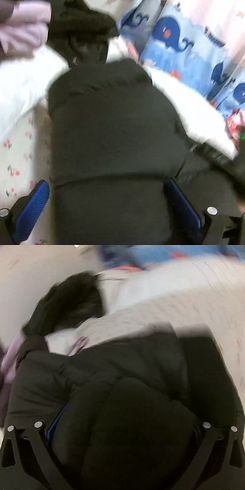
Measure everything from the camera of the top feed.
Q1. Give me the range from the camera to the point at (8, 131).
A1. About 168 mm

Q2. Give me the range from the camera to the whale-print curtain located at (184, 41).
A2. About 842 mm

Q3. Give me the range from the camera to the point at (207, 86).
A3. About 1023 mm

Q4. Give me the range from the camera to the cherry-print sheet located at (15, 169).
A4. About 147 mm

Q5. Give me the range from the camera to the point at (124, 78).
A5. About 179 mm

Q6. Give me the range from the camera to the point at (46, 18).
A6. About 226 mm

